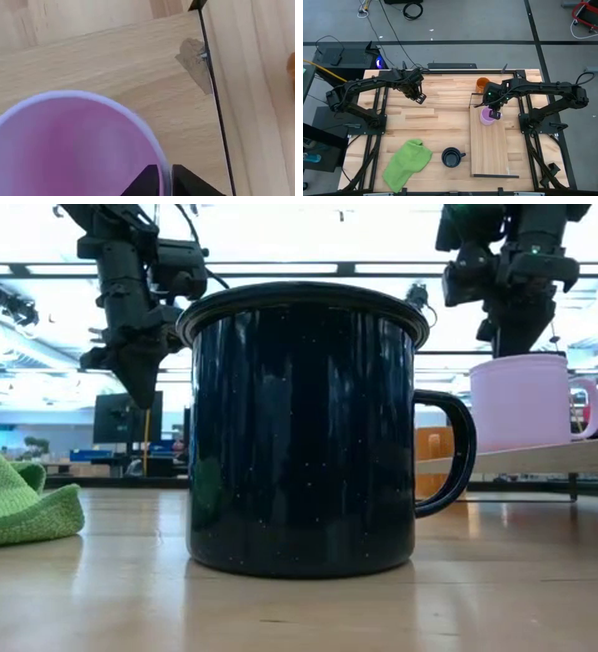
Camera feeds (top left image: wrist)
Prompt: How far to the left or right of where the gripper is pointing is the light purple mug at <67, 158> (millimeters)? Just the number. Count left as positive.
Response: +59

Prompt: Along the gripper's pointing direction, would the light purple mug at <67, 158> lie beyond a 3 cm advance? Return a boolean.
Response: true

